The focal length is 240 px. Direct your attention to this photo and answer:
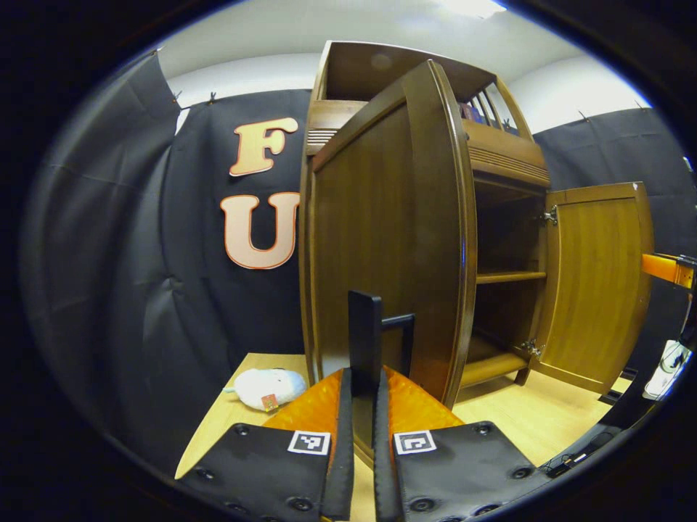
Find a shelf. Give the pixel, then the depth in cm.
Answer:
(510, 275), 41.1 cm

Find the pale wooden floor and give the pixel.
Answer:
[533, 417]

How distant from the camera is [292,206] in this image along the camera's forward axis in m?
0.816

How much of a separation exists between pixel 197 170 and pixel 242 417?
39.92 inches

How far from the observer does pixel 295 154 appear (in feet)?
2.642

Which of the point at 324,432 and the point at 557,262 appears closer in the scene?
the point at 324,432

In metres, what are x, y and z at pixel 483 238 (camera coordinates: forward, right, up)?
(0.694, 0.458, 0.091)

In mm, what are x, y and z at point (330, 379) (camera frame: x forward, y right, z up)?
(114, -11, -75)

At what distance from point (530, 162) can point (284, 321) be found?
1.002 m

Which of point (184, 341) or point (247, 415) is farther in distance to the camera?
point (184, 341)

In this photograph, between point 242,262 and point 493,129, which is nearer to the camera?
point 493,129

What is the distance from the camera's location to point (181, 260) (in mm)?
725

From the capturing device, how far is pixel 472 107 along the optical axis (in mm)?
578

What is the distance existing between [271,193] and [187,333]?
0.702m

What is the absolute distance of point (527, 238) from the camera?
47.9 centimetres

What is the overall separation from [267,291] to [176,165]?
0.741 m

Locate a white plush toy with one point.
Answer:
(268,386)

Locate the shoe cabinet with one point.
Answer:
(505, 239)

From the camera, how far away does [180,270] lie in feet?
2.359

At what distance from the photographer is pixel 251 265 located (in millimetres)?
823

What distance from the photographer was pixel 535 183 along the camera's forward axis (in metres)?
0.376
